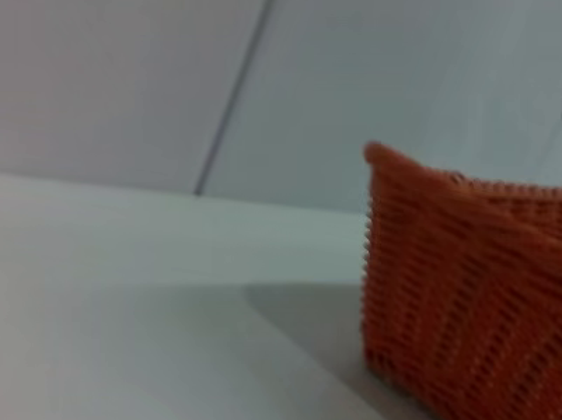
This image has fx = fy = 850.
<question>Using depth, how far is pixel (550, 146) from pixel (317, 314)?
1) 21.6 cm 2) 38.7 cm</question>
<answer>2</answer>
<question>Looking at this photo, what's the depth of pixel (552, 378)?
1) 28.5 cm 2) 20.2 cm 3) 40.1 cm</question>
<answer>3</answer>
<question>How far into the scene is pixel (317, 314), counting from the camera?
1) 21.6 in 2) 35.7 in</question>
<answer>1</answer>
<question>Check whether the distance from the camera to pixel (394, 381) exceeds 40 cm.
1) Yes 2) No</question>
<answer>1</answer>
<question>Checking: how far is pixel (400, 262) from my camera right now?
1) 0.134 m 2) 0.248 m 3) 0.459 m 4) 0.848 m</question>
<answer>3</answer>
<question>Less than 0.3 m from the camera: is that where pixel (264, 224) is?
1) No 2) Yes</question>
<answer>1</answer>
